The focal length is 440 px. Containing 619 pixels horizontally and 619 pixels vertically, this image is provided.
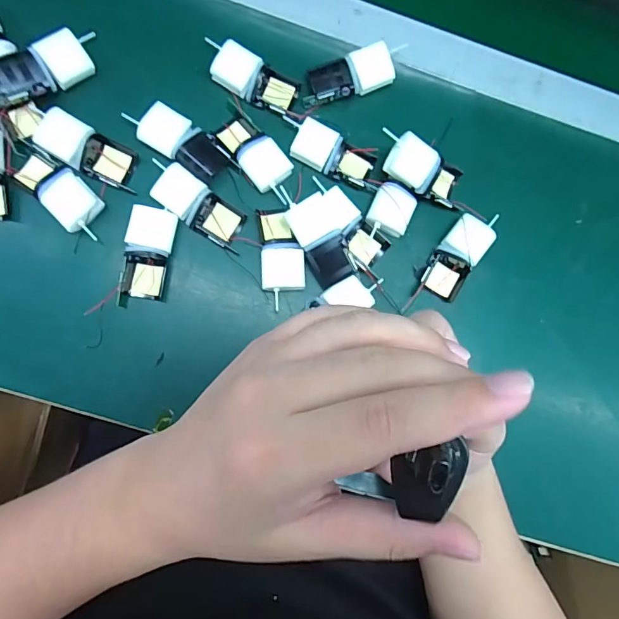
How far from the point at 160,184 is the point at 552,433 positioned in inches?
16.39

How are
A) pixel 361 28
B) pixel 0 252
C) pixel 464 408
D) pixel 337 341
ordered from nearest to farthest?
pixel 464 408, pixel 337 341, pixel 0 252, pixel 361 28

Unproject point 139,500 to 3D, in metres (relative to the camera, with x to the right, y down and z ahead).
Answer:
(-0.074, 0.083, 0.190)

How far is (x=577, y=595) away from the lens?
0.835 meters

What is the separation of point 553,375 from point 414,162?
23.4cm

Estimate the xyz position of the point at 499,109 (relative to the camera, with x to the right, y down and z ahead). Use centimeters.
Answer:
(18.5, -19.5, 42.4)

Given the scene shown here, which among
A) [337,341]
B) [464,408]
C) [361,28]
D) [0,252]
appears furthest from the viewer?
[361,28]

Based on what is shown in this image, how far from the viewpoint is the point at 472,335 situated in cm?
40.0

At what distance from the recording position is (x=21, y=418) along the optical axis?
16.62 inches

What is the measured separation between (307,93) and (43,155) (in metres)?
0.241

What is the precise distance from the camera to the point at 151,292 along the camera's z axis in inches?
14.71

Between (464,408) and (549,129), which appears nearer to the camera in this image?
(464,408)

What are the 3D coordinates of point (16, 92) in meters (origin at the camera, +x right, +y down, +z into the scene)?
(-0.240, -0.178, 0.358)

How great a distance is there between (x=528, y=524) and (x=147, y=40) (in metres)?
0.558

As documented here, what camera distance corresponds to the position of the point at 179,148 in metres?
0.375

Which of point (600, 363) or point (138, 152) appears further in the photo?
point (600, 363)

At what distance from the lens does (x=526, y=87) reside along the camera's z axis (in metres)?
0.429

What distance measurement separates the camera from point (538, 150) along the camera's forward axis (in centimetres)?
42.1

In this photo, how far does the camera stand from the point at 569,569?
0.855 m

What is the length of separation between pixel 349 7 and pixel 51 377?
43.7 centimetres

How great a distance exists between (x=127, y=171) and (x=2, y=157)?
99mm

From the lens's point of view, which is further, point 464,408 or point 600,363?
point 600,363

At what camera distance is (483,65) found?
425 millimetres
